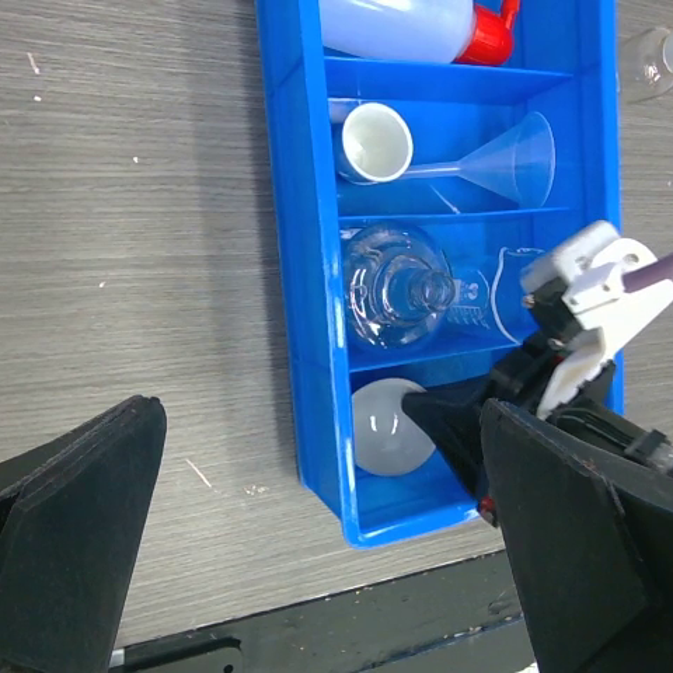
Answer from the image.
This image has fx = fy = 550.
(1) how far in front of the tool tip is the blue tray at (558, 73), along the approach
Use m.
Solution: 0.258 meters along the approach axis.
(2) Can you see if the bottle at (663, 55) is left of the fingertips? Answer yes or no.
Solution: No
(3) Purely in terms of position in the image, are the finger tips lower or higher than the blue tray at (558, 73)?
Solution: In the image, the finger tips appear lower than the blue tray at (558, 73).
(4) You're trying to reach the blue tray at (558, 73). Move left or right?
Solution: Right!
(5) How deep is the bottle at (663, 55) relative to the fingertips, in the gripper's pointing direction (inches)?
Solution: That'd be 11.6 inches.
